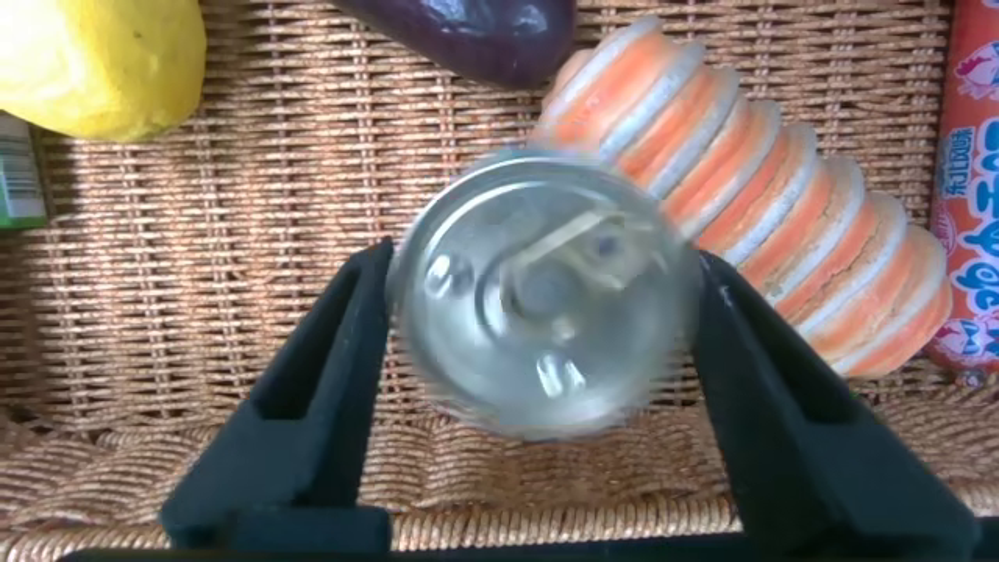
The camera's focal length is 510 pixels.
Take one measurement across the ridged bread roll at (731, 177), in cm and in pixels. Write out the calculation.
True size: about 14.4 cm
Edges: (575, 55), (934, 336)
Size in the image = sqrt((934 - 575)^2 + (336 - 55)^2) = 456 px
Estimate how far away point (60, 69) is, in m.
0.12
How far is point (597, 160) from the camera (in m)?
0.15
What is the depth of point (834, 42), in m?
0.18
